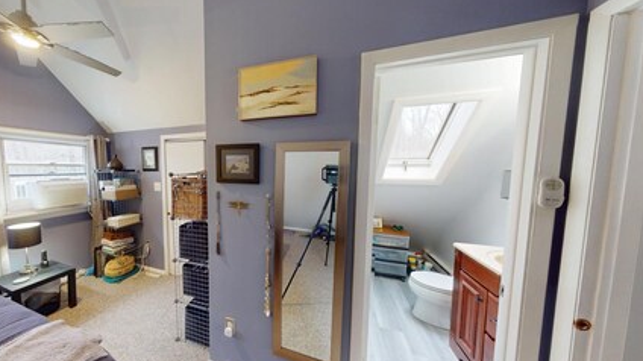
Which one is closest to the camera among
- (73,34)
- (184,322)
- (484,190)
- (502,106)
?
(73,34)

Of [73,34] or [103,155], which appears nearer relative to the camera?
[73,34]

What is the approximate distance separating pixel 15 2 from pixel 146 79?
127cm

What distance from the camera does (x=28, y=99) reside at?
1943 mm

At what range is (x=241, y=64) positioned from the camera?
1415mm

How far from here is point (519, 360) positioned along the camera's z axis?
4.34ft

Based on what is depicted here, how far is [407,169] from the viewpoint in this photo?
324 centimetres

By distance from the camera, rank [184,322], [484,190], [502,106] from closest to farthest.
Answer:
[184,322] < [502,106] < [484,190]

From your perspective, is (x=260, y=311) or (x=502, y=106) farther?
(x=502, y=106)

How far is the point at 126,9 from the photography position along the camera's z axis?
65.5 inches

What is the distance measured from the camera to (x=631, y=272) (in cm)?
117

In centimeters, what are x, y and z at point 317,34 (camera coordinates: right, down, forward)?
(-7, -74, 134)

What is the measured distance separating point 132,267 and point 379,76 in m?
3.46

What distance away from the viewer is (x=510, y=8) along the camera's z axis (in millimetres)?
1220

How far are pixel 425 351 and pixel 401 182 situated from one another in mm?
1594

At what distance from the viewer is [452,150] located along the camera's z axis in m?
2.96

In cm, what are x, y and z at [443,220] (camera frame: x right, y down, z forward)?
(123, 46, 348)

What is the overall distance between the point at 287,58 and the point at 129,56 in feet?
5.79

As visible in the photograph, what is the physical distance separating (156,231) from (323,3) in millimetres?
3069

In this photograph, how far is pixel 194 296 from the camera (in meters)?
1.81

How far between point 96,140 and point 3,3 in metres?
1.49

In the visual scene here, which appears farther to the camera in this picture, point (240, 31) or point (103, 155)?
point (103, 155)

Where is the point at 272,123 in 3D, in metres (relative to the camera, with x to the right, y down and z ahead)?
(-0.33, -0.32, 1.41)
